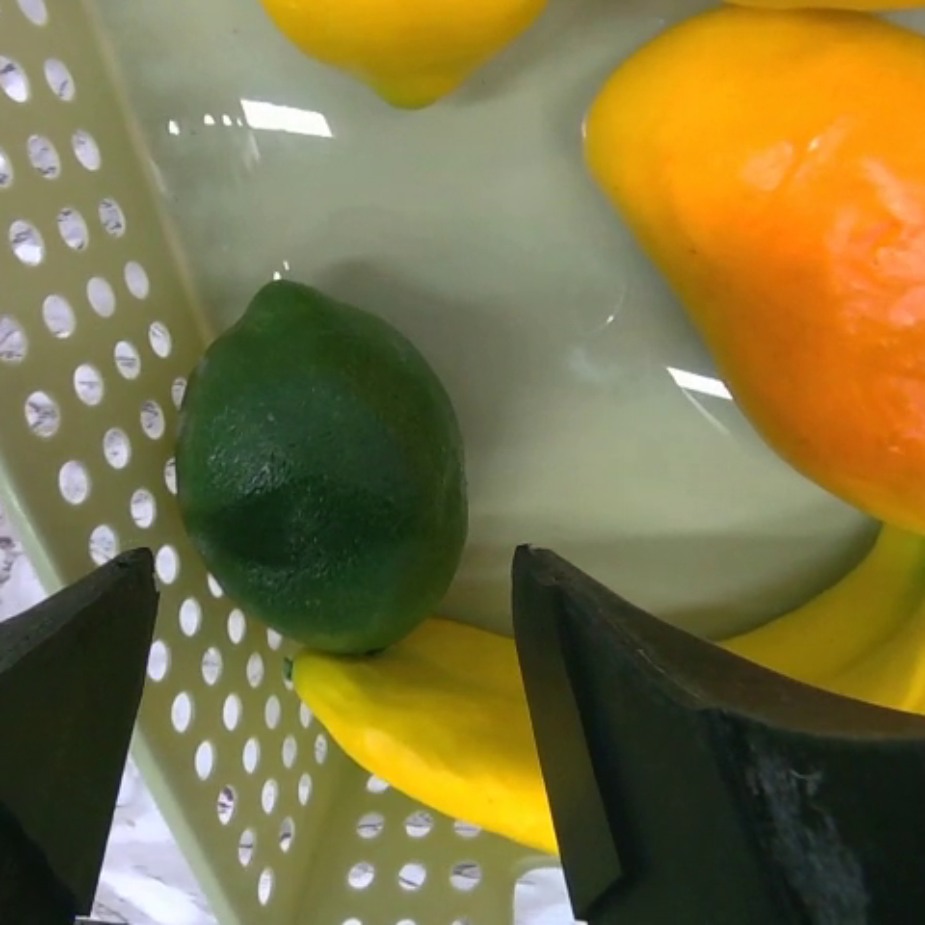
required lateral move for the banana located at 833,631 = right
